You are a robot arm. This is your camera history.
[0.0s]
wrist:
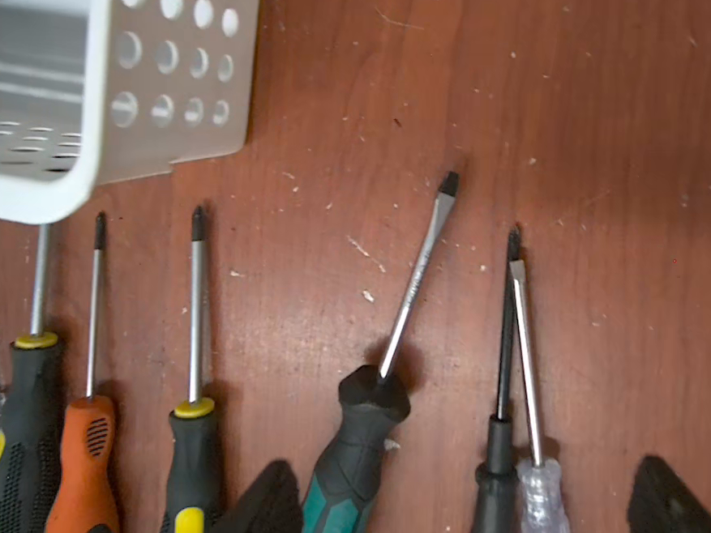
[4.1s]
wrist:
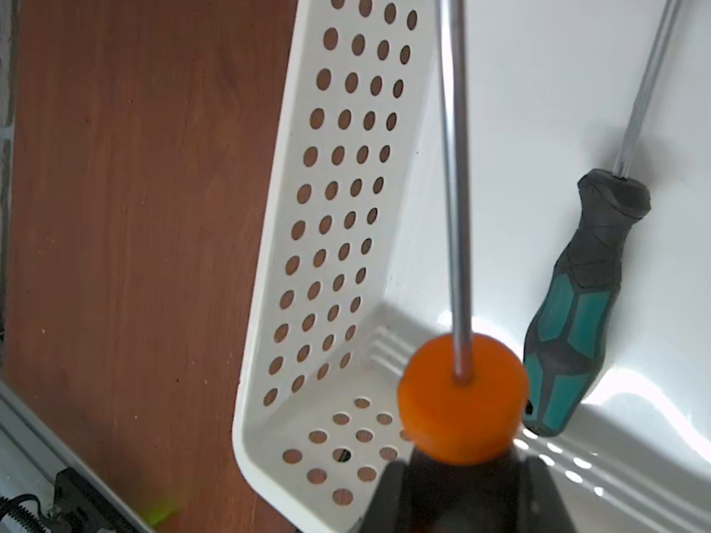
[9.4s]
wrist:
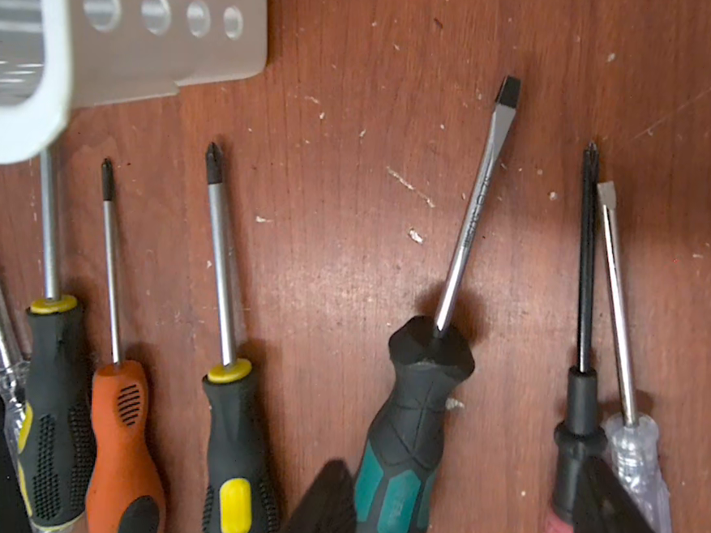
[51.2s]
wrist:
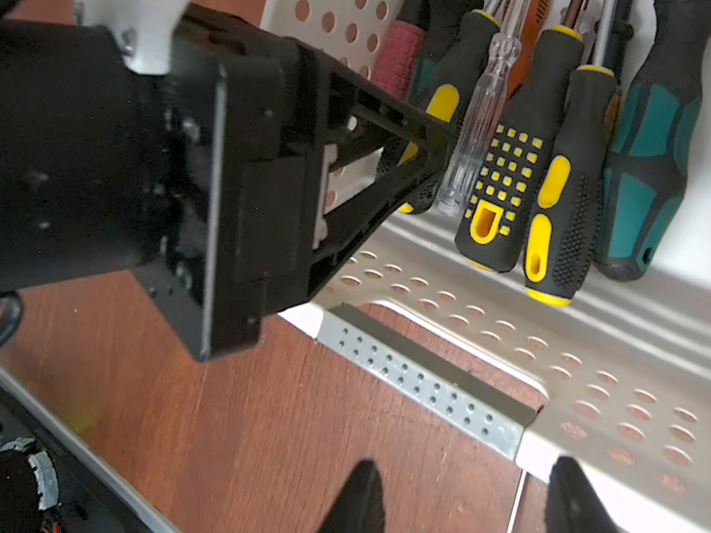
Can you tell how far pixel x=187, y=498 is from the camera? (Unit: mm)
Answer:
Close to 390 millimetres.
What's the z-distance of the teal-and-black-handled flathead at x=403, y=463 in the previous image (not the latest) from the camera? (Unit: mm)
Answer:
Somewhere near 177 millimetres.
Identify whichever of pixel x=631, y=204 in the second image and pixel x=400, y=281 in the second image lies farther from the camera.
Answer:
That's pixel x=400, y=281 in the second image.
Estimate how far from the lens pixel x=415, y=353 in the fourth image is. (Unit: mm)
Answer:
191 millimetres or so.
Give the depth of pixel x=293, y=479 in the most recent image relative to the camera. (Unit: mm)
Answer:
Maybe 336 millimetres.
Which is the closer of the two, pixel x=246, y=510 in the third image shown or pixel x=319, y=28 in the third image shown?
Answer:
Pixel x=319, y=28 in the third image shown is closer to the camera.
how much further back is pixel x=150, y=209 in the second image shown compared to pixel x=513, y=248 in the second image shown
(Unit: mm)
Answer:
I'd say 192 millimetres.
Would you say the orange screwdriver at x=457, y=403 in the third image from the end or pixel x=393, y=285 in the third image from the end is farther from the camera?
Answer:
Pixel x=393, y=285 in the third image from the end is further.
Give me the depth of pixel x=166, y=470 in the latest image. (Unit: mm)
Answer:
Pixel x=166, y=470 in the latest image sits about 401 millimetres away.
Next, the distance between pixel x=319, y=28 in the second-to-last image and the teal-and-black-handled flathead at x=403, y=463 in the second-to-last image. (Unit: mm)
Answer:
Just about 130 millimetres.
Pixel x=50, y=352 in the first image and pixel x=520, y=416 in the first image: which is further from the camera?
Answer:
Pixel x=50, y=352 in the first image is further away.
